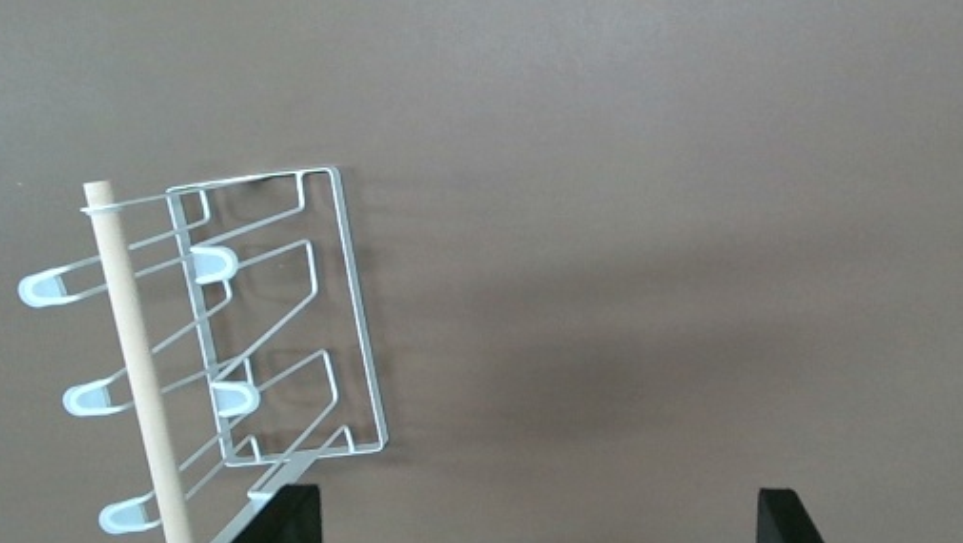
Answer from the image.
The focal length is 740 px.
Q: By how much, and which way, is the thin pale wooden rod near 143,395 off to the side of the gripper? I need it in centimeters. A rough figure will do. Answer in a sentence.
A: The lateral move that lines the hand up with the thin pale wooden rod near 143,395 is 24 centimeters to the left.
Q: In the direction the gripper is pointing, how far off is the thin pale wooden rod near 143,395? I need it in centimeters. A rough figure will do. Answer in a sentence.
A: Moving straight along its axis, the tool tip reaches the level of the thin pale wooden rod near 143,395 after 24 centimeters.
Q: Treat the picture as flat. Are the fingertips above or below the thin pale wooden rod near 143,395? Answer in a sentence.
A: In the picture, the fingertips are below the thin pale wooden rod near 143,395.
